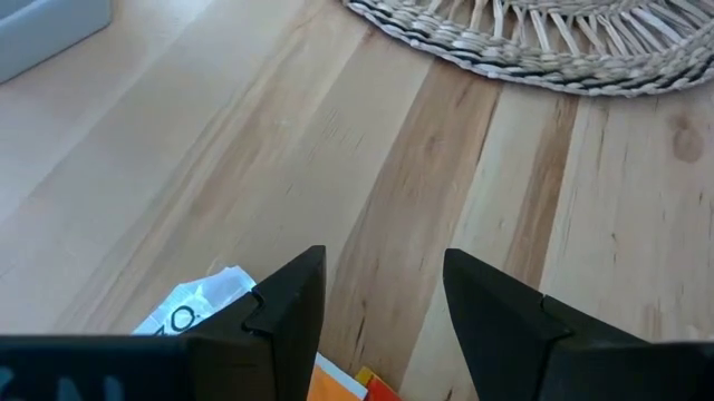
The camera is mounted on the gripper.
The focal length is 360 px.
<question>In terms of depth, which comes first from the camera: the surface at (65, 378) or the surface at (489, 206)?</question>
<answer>The surface at (65, 378)</answer>
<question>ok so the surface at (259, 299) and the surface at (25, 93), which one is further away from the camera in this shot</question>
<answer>The surface at (25, 93)</answer>
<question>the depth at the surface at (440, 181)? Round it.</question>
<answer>18 cm</answer>
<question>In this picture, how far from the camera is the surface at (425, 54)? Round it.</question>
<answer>21 cm</answer>
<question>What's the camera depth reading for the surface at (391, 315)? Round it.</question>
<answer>15 cm</answer>
